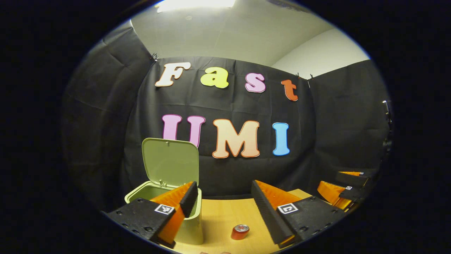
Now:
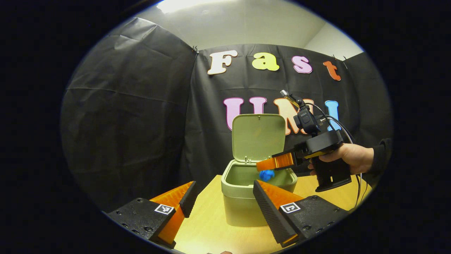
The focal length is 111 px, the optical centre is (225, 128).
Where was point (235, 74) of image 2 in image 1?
[180, 88]
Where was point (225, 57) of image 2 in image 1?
[177, 69]
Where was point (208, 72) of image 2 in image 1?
[156, 83]
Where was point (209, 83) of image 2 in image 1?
[154, 95]
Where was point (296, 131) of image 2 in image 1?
[235, 154]
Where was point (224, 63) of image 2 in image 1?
[173, 76]
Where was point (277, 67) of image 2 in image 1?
[226, 84]
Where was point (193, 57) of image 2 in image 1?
[148, 66]
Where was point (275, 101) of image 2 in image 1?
[215, 122]
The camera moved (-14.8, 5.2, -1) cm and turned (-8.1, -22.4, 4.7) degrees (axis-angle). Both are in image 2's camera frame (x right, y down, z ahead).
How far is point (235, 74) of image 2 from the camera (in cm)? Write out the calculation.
Same point in image 1: (180, 88)
Lens distortion: too large to triangulate
Estimated depth ≈ 75.8 cm
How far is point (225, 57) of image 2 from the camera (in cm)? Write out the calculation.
Same point in image 1: (177, 69)
Lens distortion: too large to triangulate
Estimated depth ≈ 77.4 cm
